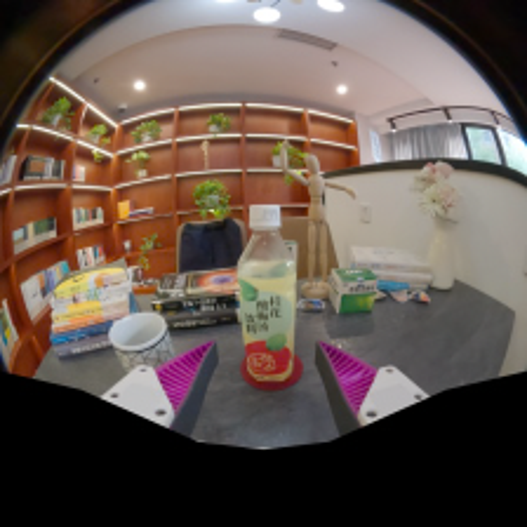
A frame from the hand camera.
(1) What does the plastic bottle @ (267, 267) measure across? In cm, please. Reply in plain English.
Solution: The real-world width of the plastic bottle @ (267, 267) is close to 5.1 centimeters.
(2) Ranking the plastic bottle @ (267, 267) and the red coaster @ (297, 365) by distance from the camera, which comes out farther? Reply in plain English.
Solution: Of the two, the plastic bottle @ (267, 267) and the red coaster @ (297, 365), the farther is the red coaster.
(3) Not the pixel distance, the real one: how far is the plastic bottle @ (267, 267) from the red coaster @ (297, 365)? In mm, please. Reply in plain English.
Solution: A straight line from the plastic bottle @ (267, 267) to the red coaster @ (297, 365) would be 167 millimeters long.
